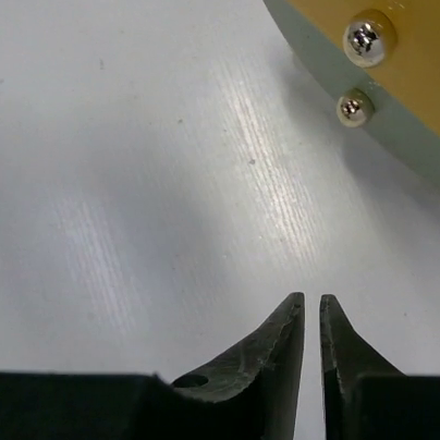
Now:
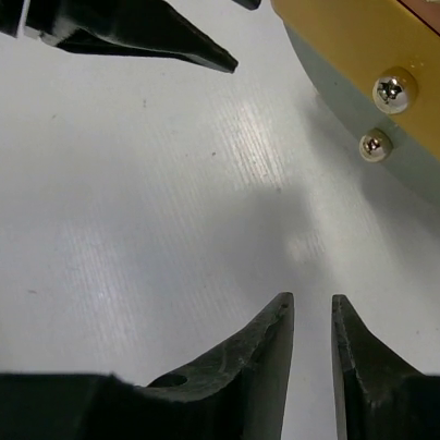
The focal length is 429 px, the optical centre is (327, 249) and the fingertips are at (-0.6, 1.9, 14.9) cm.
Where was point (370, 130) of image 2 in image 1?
[349, 90]
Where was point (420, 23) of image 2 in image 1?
out of view
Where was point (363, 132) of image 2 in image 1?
[340, 93]
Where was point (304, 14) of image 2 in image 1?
out of view
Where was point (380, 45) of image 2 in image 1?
out of view
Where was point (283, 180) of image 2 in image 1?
[257, 150]
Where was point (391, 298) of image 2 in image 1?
[377, 278]
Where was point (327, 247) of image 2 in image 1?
[306, 223]
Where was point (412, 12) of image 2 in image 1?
out of view
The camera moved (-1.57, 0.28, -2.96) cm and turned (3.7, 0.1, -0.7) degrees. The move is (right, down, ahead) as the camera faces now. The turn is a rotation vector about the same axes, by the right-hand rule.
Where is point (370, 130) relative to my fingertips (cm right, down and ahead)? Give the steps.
In image 1: (349, 90)
Lens distortion: small
Without the rotation = (349, 90) rotated by (-3.7, -0.1, 0.7) degrees = (350, 121)
Disparity in x = 350 - 370 = -20 px
Pixels from centre = 350 - 327 = 23 px
Depth = (focal length × move right - pixels from centre × move ahead) / disparity = (429 × (-1.57) - 23 × (-2.96)) / (-20) = (-673.53 - (-68.08)) / (-20) = -605.45 / (-20) = 30.3 cm
Right of the camera = (x - centre x) × depth / focal length = (370 - 327) × 30.3 / 429 = 3.0 cm
Down from the camera = (y - centre y) × depth / focal length = (130 - 249) × 30.3 / 429 = -8.4 cm
From the fingertips = (right, down, depth) - fingertips = (3.0, -8.4, 30.3) - (-0.6, 1.9, 14.9) = (3.6, -10.3, 15.4) cm
Would the fingertips close on that exact spot? no
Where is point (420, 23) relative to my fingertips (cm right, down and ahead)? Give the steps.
In image 1: out of view, so can't triangulate
Depth ≈ 18.3 cm
Right of the camera ≈ 4.0 cm
Down from the camera ≈ -9.8 cm
From the fingertips = (right, down, depth) - fingertips = (4.0, -9.8, 18.3) - (-0.6, 1.9, 14.9) = (4.6, -11.7, 3.4) cm
Would the fingertips close on that exact spot? no
